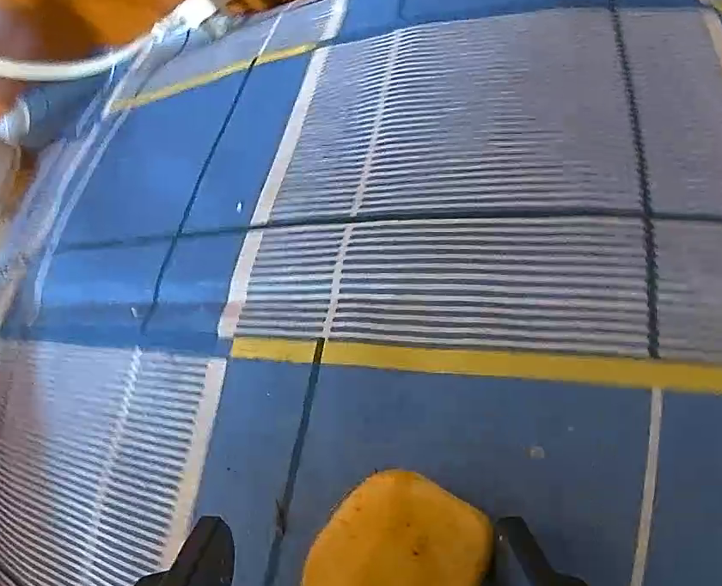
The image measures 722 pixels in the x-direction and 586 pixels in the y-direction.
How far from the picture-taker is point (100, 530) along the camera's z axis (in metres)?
0.158

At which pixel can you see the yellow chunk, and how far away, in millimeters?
(394, 576), 97 millimeters

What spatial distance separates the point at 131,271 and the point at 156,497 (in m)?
0.100

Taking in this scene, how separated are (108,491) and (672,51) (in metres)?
0.261

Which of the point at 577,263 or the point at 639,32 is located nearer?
the point at 577,263

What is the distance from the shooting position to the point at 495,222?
6.06 inches

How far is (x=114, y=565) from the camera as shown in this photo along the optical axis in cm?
14.9

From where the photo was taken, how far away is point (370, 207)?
0.575 ft

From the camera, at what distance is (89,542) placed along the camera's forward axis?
15.7 centimetres

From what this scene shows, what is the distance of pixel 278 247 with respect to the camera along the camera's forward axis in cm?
18.3

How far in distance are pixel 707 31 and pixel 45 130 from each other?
0.440 metres

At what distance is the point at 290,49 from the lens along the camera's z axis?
0.809 feet

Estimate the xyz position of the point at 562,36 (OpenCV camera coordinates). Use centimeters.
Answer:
(7.7, -10.3, 17.8)

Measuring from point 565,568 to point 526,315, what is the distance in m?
0.066

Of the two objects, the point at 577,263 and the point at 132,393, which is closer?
the point at 577,263

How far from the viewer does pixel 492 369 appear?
0.439 ft

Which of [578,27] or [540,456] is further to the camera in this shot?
[578,27]

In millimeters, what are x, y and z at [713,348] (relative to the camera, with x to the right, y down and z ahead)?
(89, 10, 112)
